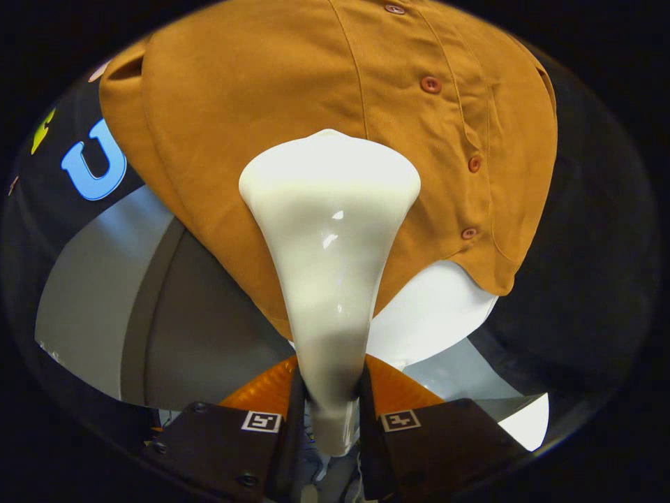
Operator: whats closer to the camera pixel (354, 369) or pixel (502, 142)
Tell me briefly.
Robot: Pixel (354, 369), by the look of it.
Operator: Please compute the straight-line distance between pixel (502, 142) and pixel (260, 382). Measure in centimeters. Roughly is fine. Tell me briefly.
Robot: I get 27 centimeters.
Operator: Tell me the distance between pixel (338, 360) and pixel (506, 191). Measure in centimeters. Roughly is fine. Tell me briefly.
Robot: Straight line: 21 centimeters.
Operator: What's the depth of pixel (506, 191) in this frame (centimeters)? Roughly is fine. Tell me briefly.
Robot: I'd say 16 centimeters.
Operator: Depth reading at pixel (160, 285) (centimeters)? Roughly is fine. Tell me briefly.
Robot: Depth: 12 centimeters.
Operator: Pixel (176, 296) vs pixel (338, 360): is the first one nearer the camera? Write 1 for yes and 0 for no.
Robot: 0
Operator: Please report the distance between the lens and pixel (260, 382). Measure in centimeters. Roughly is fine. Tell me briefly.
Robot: 9 centimeters from the camera.
